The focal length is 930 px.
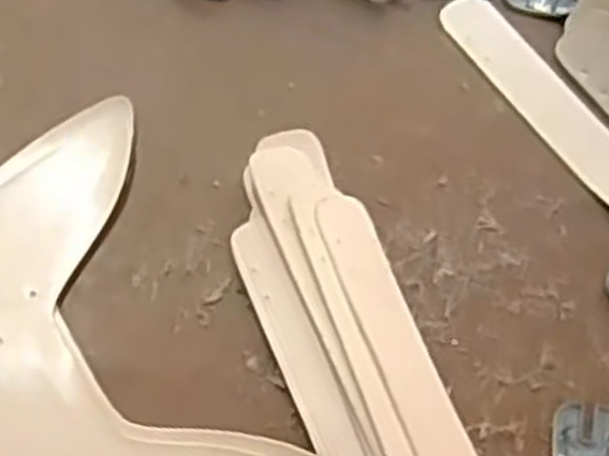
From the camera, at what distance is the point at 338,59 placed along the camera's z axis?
478 mm

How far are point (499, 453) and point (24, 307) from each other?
20.9cm

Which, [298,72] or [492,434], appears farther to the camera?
[298,72]

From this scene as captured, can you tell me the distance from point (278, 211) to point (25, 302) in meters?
0.12

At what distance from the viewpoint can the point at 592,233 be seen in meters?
0.45

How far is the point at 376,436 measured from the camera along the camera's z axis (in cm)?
37.3

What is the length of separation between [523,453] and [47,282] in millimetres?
214

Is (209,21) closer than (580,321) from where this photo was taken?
No

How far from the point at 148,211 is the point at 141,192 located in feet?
0.04

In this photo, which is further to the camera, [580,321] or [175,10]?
[175,10]

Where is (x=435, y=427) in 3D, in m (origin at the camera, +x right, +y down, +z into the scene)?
(0.054, 0.083, 0.382)

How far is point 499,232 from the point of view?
44.3cm

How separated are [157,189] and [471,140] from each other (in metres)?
0.16

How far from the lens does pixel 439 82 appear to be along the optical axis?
48.1cm

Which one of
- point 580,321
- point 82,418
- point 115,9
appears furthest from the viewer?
point 115,9

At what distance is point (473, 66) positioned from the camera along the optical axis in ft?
1.60

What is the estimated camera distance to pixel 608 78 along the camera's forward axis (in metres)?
0.48

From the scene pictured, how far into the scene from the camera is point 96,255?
40.7 cm

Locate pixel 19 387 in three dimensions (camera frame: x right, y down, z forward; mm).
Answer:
(-115, 65, 367)

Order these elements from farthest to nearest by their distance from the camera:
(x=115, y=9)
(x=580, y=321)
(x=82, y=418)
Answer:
(x=115, y=9), (x=580, y=321), (x=82, y=418)

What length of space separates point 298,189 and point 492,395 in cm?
12.4

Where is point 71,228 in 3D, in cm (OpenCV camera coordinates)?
(-10.2, 0.0, 40.3)

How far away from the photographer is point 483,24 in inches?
19.55
